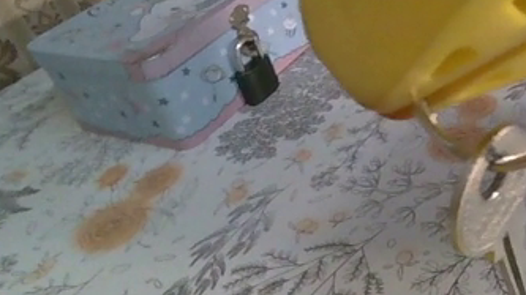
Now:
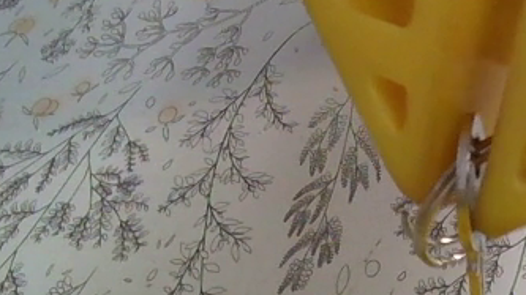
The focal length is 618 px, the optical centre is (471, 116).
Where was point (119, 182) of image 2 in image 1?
out of view
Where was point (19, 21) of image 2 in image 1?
[299, 151]
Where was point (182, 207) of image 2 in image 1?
out of view
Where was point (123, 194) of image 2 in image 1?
out of view
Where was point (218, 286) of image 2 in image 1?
out of view
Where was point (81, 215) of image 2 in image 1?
out of view
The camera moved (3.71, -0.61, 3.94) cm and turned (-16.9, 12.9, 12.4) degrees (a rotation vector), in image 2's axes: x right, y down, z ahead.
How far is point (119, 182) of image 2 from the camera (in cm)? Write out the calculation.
In image 1: out of view, so can't triangulate
Estimated depth ≈ 26.1 cm
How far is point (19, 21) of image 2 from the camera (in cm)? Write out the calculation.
In image 1: (299, 151)
Lens distortion: too large to triangulate
Estimated depth ≈ 33.2 cm
